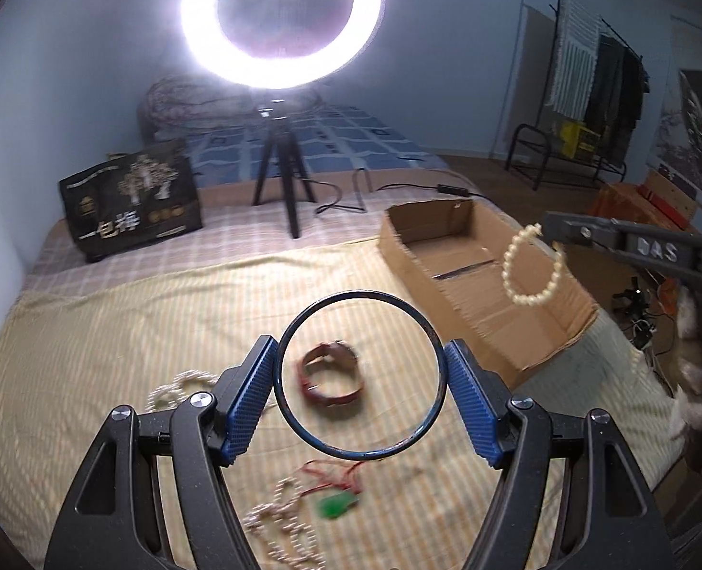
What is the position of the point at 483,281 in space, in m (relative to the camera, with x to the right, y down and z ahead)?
(0.172, -0.002, 0.359)

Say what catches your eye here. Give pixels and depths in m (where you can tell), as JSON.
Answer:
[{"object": "red bracelet", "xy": [332, 377]}, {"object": "thin dark bangle", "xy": [359, 374]}, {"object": "open cardboard box", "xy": [478, 270], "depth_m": 0.374}, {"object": "cream bead bracelet", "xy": [534, 270]}, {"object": "green pendant", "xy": [338, 504], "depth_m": 0.176}, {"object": "yellow striped bedspread", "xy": [118, 337], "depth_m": 0.257}]

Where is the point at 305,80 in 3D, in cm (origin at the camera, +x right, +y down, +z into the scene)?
(-6.4, -27.5, 32.5)

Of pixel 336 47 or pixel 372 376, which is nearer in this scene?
pixel 372 376

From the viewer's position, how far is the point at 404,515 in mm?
171

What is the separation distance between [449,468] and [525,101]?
7.955 ft

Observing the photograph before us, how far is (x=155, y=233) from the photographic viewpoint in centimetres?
38.1

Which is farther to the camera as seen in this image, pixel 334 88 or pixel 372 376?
pixel 334 88

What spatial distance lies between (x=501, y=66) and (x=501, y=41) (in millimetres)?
194

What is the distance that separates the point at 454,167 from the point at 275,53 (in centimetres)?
162.6

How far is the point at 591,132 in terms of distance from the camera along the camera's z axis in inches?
55.62

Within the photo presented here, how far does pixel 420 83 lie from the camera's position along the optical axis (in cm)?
145.3

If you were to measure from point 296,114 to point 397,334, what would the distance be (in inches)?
40.96

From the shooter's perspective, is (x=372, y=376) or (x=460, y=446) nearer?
(x=460, y=446)

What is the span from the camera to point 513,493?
43 millimetres

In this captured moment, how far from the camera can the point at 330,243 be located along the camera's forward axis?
41.3 cm

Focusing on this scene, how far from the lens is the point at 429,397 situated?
0.813ft

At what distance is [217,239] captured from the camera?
0.406 m
